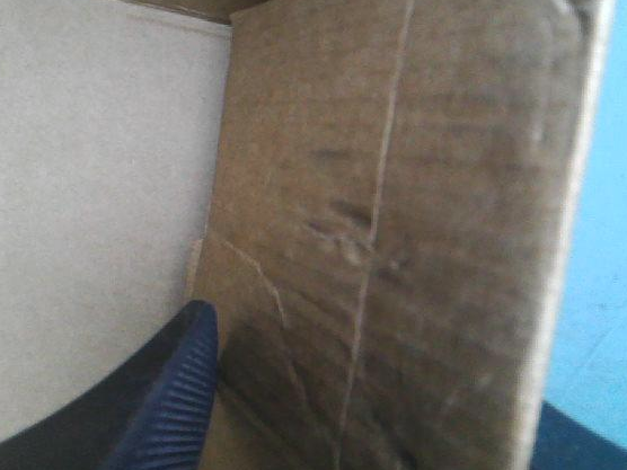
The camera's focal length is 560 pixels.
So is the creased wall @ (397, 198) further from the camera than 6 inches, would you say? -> no
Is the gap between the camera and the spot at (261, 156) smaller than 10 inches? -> yes
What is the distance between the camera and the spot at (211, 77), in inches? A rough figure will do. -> around 6 inches
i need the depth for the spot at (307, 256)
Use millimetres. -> around 99 millimetres
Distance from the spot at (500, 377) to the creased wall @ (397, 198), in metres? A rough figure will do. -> around 0.03 metres
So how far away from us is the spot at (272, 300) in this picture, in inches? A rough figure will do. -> around 4 inches
